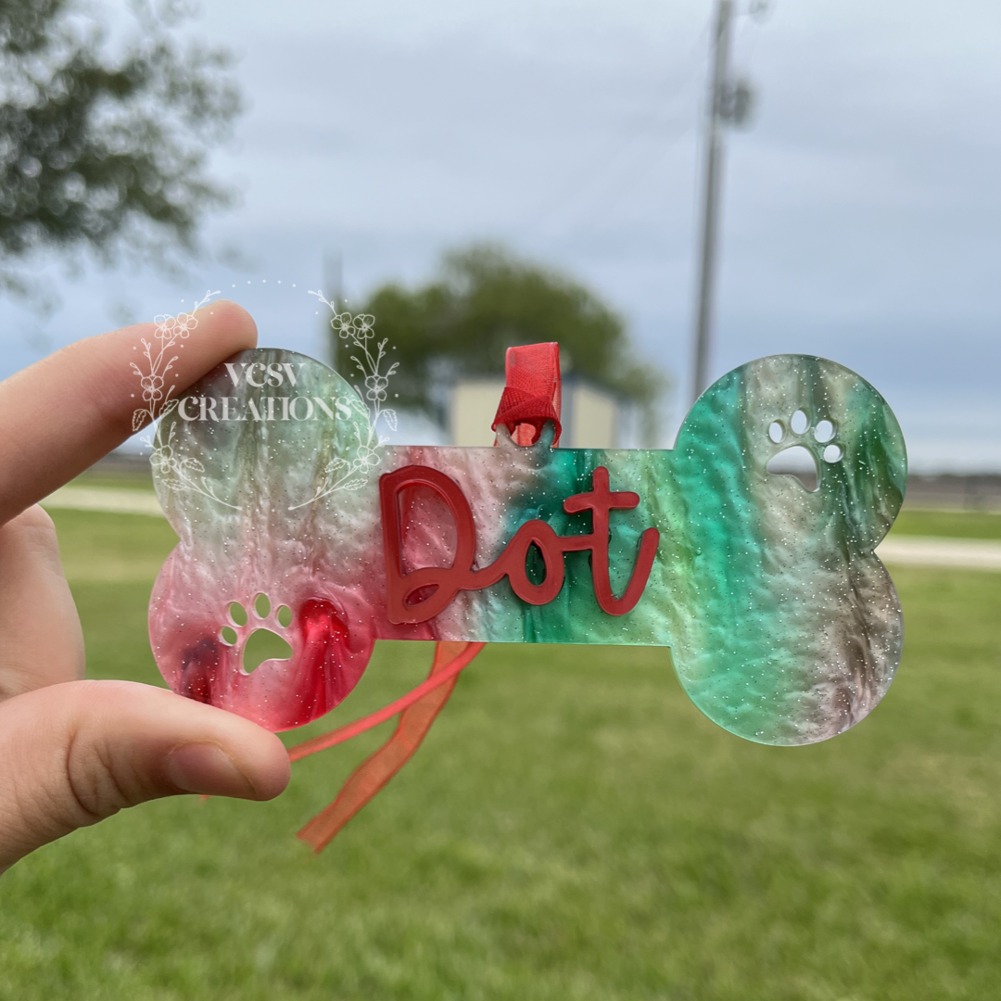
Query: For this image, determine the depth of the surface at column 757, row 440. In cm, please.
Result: Depth: 18.2 cm.
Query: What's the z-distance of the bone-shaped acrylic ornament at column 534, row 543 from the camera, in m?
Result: 0.182 m from the camera.
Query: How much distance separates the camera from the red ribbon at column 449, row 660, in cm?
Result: Around 19.9 cm.
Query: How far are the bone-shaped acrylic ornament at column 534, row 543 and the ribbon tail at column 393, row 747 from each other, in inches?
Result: Straight line: 1.8 in.
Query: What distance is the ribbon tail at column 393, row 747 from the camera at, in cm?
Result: Close to 20.4 cm.
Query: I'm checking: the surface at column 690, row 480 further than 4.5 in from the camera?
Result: Yes.
